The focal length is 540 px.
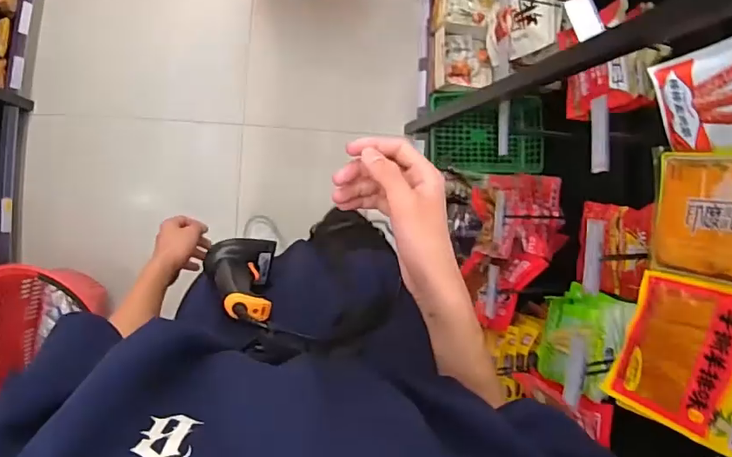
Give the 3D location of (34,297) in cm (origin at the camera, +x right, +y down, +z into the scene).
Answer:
(-91.1, 21.2, 128.3)

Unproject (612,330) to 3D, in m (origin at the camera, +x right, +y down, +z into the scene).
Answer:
(0.394, 0.166, 0.781)

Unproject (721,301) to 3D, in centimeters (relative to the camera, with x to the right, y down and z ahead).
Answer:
(42.5, 9.4, 53.1)

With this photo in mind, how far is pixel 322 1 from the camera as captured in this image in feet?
4.88

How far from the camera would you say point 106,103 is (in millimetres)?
1569

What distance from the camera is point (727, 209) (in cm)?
54.9

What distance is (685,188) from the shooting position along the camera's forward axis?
61.7 centimetres

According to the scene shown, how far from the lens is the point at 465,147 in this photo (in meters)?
1.48

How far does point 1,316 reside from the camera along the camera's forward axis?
1141mm

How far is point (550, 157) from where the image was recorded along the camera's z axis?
56.62 inches

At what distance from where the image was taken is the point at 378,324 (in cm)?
57.8

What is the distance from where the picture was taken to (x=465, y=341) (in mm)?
430
